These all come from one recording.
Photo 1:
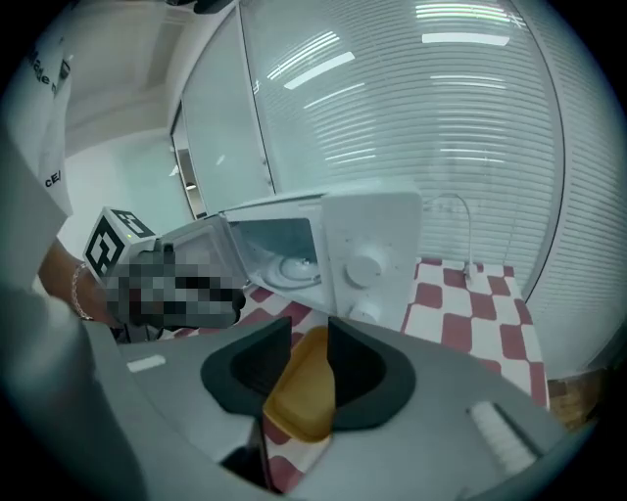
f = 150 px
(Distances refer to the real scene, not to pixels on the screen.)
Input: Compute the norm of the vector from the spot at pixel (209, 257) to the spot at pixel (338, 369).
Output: 42.9cm.
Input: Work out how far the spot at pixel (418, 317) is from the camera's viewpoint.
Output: 26.6cm.
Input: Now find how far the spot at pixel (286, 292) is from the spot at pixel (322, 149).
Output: 50.2cm.
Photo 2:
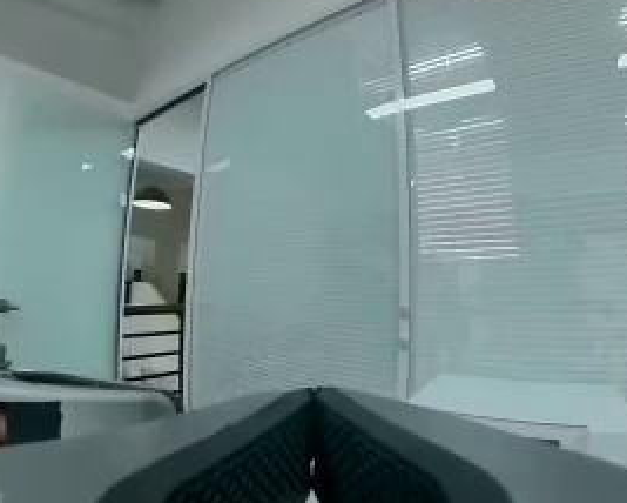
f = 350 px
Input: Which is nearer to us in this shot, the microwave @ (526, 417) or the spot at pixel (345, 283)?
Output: The microwave @ (526, 417).
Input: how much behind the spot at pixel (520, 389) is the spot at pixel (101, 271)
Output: 156.9cm.
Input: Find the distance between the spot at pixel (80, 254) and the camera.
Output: 230.6cm.
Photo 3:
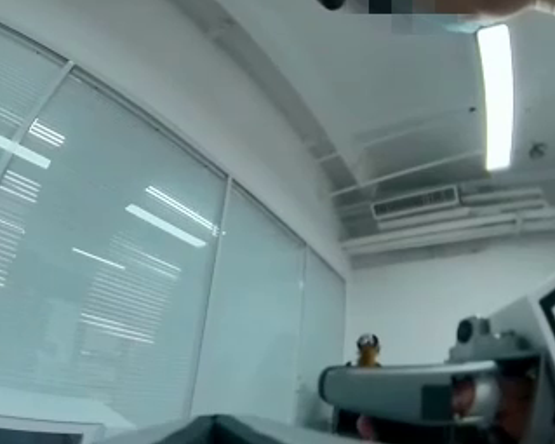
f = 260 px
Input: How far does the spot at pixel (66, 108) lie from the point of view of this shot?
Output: 97.2cm.
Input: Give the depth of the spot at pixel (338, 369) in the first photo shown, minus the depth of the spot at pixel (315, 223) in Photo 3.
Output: -297.7cm.
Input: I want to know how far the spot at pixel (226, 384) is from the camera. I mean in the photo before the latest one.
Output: 170.9cm.
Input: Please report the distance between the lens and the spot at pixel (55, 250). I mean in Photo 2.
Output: 215.4cm.
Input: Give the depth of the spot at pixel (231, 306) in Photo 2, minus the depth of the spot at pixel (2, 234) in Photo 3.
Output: 108.9cm.
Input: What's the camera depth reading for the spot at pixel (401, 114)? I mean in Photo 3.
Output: 278.7cm.
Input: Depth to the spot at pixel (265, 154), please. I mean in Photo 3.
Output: 243.5cm.
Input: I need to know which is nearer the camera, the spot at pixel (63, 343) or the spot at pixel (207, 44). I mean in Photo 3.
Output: The spot at pixel (63, 343).
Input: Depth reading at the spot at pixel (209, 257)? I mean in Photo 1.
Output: 37.2cm.
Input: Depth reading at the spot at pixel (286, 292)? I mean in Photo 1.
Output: 36.8cm.
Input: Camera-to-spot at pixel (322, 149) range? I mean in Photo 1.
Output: 48.8cm.
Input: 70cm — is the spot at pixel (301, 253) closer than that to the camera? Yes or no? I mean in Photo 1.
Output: Yes.
